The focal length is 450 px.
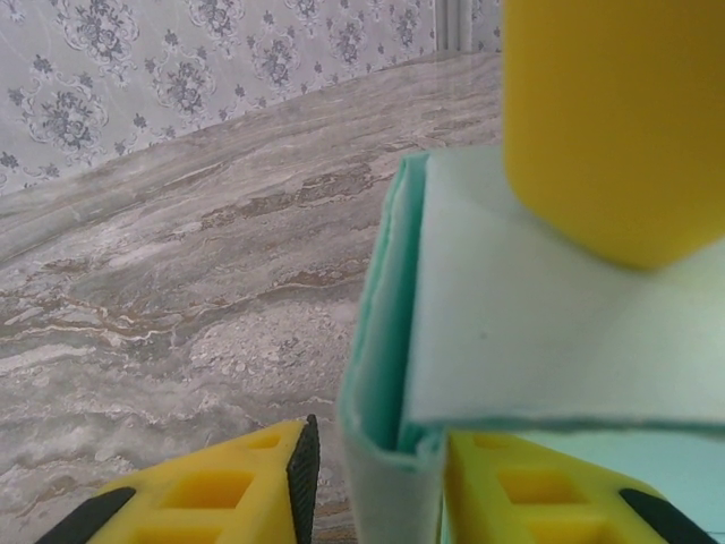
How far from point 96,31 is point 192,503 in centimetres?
46.5

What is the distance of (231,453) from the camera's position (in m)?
0.073

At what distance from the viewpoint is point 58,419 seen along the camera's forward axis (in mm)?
159

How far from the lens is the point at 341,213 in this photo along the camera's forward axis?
26.4cm

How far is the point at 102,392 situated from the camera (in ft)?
0.549

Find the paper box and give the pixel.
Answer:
(391, 476)

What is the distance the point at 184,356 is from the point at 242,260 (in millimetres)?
69

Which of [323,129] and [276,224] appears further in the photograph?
[323,129]

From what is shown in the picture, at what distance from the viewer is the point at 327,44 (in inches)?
21.99

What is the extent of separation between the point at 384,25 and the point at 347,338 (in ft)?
1.866

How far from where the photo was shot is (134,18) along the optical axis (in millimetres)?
407

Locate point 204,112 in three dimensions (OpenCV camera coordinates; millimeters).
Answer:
(-178, -174, 481)

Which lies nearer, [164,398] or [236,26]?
[164,398]

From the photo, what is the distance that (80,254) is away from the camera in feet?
0.848

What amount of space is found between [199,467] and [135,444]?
3.80 inches

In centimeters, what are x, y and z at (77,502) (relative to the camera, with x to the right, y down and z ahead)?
(-8.7, 6.9, 13.2)

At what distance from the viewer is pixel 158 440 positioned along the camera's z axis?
5.79 inches

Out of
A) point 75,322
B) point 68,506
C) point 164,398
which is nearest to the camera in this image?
point 68,506
